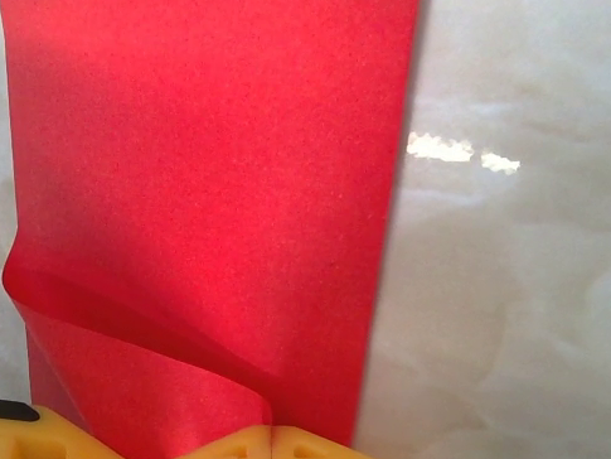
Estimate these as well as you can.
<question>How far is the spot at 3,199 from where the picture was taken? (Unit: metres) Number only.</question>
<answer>0.122</answer>
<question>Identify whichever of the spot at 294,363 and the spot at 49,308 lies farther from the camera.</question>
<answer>spot at 49,308</answer>
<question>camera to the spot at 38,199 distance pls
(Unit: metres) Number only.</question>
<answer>0.114</answer>
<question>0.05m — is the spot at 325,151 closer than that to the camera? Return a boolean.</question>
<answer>False</answer>
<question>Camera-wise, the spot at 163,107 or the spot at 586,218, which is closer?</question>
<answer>spot at 586,218</answer>
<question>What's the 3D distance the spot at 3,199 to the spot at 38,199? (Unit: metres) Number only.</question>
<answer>0.016</answer>
